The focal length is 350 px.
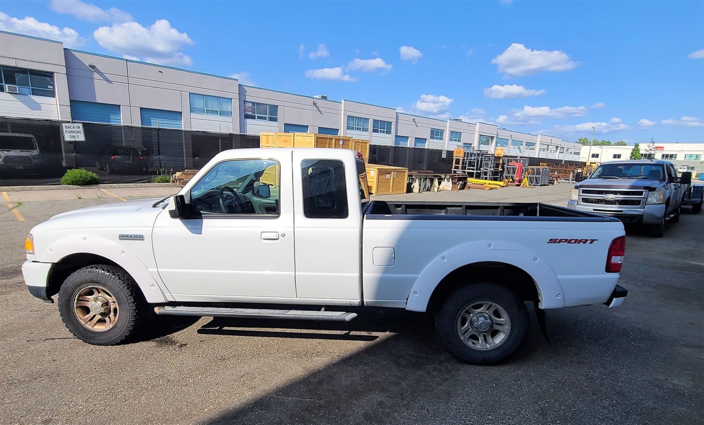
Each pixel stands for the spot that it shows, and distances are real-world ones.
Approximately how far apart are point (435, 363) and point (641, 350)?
86.5 inches

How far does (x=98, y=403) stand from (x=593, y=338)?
4.64m

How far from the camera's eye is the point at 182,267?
326 centimetres

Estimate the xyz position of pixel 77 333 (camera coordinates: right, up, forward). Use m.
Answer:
(-2.66, -1.17, 3.42)

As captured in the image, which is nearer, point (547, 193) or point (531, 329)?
point (531, 329)

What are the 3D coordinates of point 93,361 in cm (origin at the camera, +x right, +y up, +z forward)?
(-232, -133, 317)

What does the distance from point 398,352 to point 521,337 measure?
1126 millimetres

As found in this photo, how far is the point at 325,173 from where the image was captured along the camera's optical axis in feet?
10.6

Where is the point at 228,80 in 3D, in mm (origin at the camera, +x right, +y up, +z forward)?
(-12024, 12864, 34438)

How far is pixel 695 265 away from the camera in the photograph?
6.82m

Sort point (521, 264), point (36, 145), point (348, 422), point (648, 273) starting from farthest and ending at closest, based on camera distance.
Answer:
1. point (36, 145)
2. point (648, 273)
3. point (521, 264)
4. point (348, 422)

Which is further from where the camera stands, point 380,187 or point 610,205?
point 380,187

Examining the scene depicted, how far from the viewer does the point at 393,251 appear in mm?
3084

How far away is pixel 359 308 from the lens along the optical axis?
4508 mm

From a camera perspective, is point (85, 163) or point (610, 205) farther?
point (85, 163)

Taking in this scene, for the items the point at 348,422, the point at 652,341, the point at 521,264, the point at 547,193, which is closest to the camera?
the point at 348,422

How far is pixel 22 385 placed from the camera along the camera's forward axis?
9.24ft

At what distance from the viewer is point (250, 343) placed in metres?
3.56

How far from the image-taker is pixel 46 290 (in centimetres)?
339

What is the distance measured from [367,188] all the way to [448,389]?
226cm

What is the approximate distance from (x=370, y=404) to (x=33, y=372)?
285 centimetres

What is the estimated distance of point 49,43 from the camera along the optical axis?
2570 centimetres

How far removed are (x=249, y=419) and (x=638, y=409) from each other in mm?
2915
